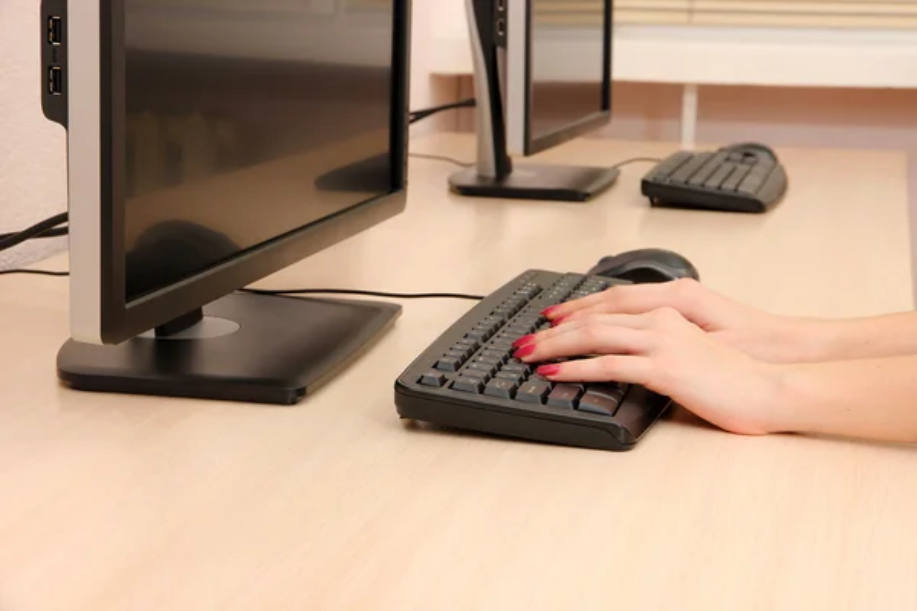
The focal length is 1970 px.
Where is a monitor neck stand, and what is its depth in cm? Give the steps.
Location: (234, 352)
Edge pixels: (60, 376), (396, 318)
Size in pixels = √((396 - 60)² + (376 - 318)²) = 341 px
Actual size ≈ 24.5 cm
Depth = focal length · actual size / size in pixels = 1970 · 24.5 / 341 = 141.5 cm
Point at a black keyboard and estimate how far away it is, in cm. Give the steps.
Location: (511, 384)
Edge pixels: (419, 356), (667, 405)
Size in pixels = √((667 - 419)² + (405 - 356)²) = 253 px
Actual size ≈ 16.8 cm
Depth = focal length · actual size / size in pixels = 1970 · 16.8 / 253 = 130.8 cm
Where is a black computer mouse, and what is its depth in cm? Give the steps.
Location: (645, 266)
Edge pixels: (589, 271), (696, 268)
Size in pixels = √((696 - 589)² + (271 - 268)²) = 107 px
Actual size ≈ 8.8 cm
Depth = focal length · actual size / size in pixels = 1970 · 8.8 / 107 = 162.0 cm
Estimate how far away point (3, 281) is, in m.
1.645
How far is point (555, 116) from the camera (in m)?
2.267
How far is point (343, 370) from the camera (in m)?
1.429
